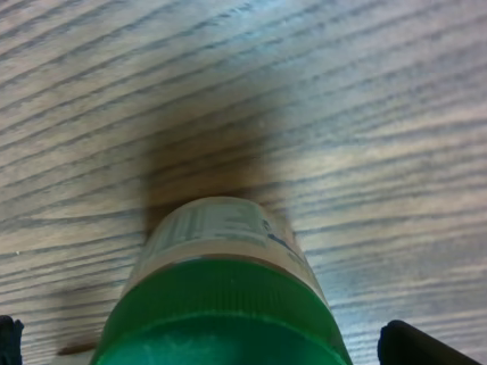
[request] To point the jaws dead-on at the green-lidded jar @ (221, 337), how much should they move horizontally and vertically in the gripper frame (meters)?
[reply] right by 0.003, up by 0.019
